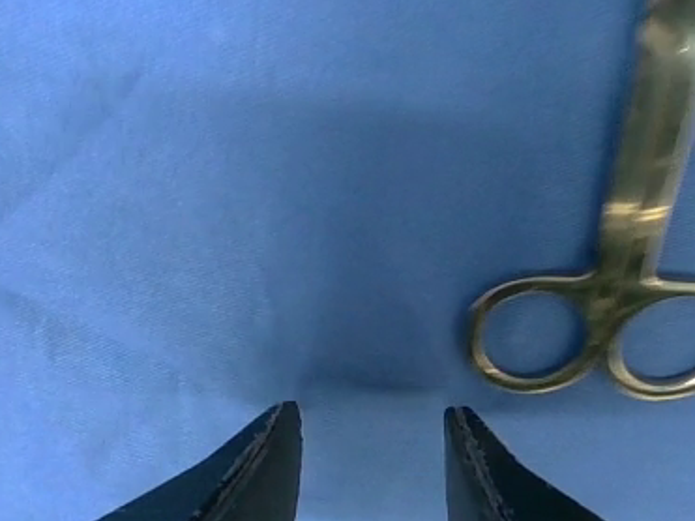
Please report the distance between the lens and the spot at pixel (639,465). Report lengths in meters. ~0.155 meters
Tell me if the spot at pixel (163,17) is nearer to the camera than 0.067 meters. nope
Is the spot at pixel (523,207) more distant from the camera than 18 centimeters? nope
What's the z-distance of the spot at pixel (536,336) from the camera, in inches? ~5.5 inches
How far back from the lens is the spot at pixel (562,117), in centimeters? ~11.6 centimeters
